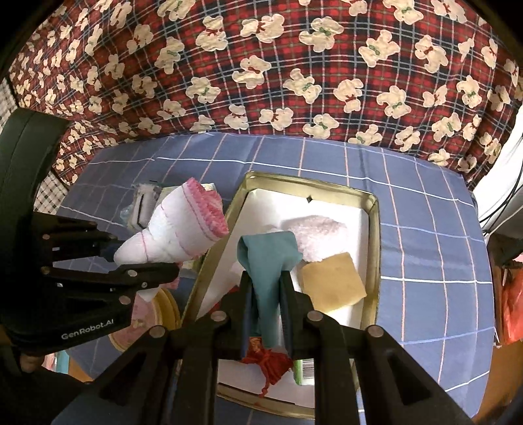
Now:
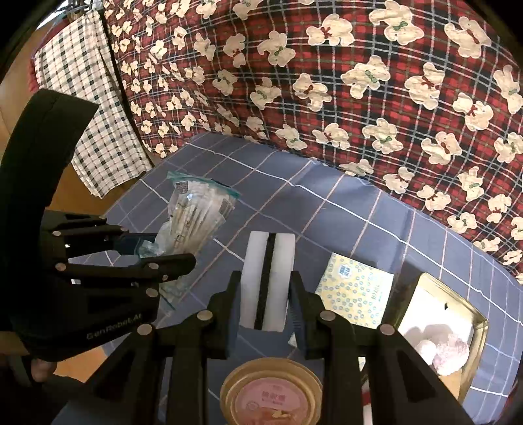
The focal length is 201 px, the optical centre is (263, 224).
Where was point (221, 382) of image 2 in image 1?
hidden
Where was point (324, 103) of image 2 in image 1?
[154, 89]
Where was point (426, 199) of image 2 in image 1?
[270, 122]
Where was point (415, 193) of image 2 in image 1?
[258, 121]
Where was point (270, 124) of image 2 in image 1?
[132, 122]
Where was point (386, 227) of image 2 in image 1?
[230, 158]
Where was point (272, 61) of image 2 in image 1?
[114, 77]
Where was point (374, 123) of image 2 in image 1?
[190, 83]
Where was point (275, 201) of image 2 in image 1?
[141, 176]
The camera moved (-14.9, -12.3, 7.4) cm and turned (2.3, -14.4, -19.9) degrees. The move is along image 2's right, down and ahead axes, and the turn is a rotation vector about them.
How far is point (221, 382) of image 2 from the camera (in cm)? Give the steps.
In image 1: hidden, so can't triangulate
Estimated depth ≈ 20.5 cm
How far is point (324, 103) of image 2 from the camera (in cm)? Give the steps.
In image 1: (154, 89)
Lens distortion: too large to triangulate
Estimated depth ≈ 29.6 cm
